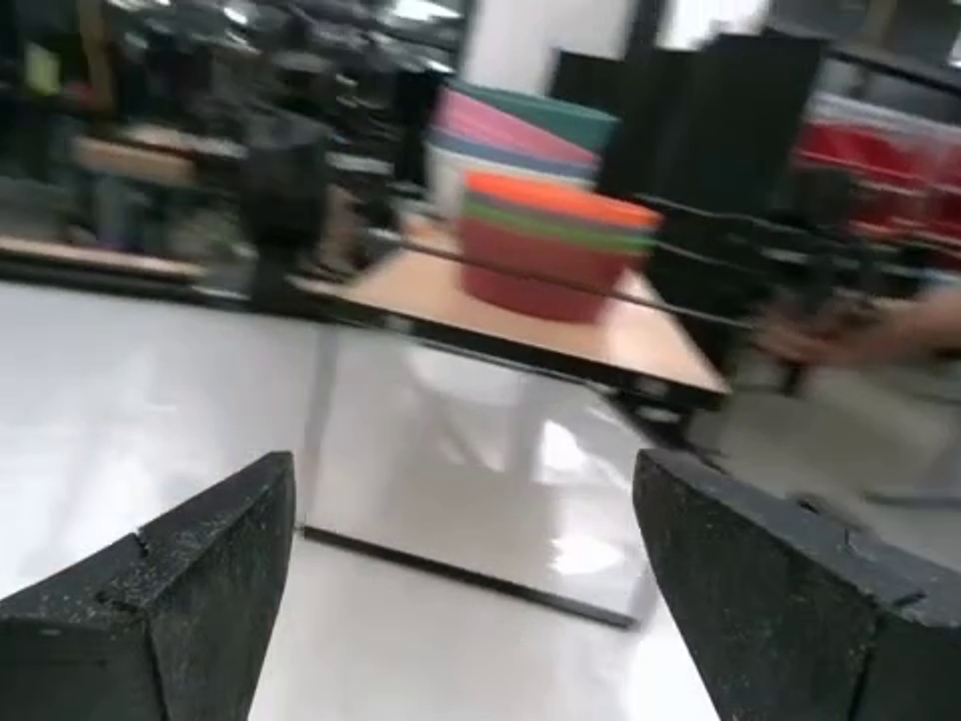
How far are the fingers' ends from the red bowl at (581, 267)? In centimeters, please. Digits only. 27.7
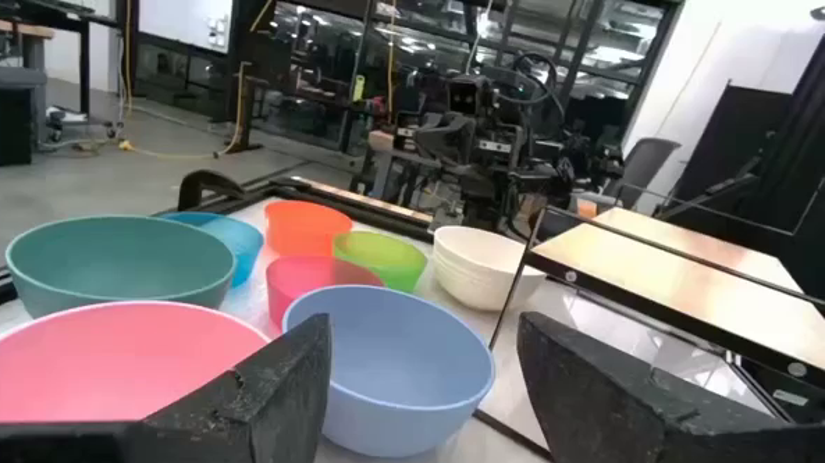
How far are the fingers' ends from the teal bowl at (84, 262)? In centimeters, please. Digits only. 36.5
